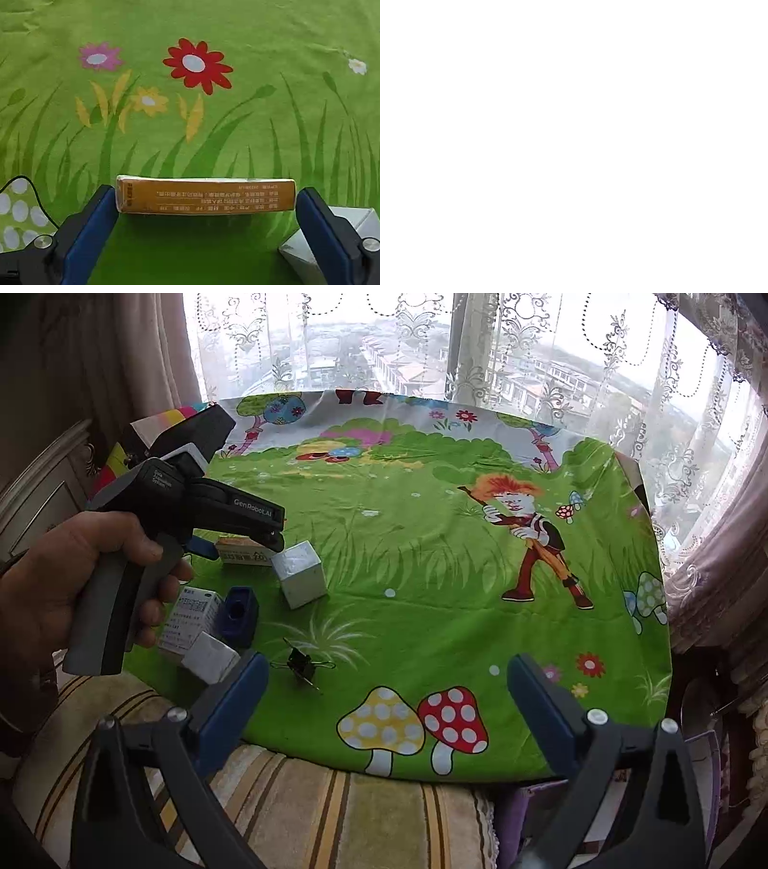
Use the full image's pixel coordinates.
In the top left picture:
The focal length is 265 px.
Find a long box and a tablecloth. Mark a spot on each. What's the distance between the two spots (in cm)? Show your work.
Long box: pixel (207, 196), depth ≈ 10.5 cm
Tablecloth: pixel (211, 0), depth ≈ 16.9 cm
Gap across the image ≈ 11.2 cm
Depth gap = 16.9 - 10.5 = 6.4 cm
Straight-line distance = √(gap across the image² + depth gap²) = √(11.2² + 6.4²) = 12.9 cm
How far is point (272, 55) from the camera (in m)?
0.17
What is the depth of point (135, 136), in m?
0.14
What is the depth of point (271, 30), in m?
0.17
